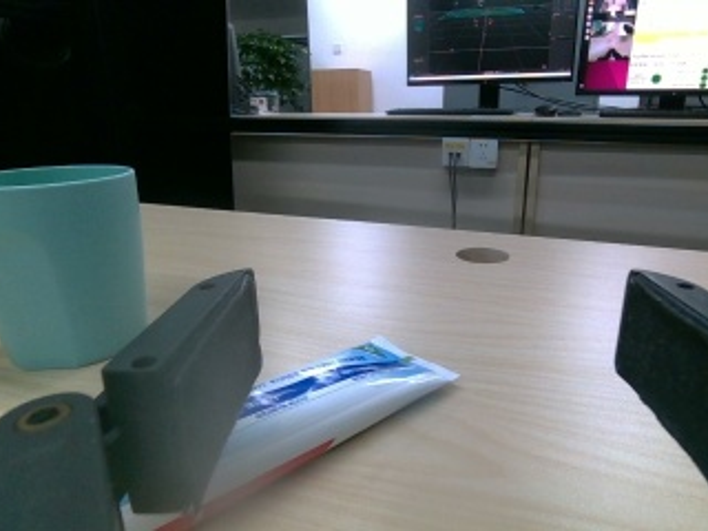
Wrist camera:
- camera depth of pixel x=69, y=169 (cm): 31
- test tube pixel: not visible
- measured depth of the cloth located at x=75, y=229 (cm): not in this picture
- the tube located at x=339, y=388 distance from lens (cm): 20
